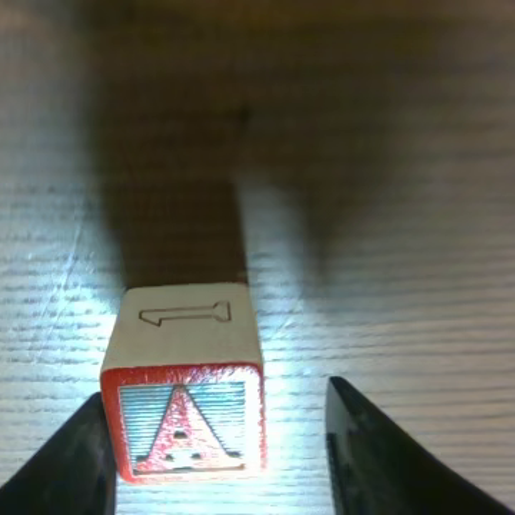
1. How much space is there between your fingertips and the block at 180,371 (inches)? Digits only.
0.7
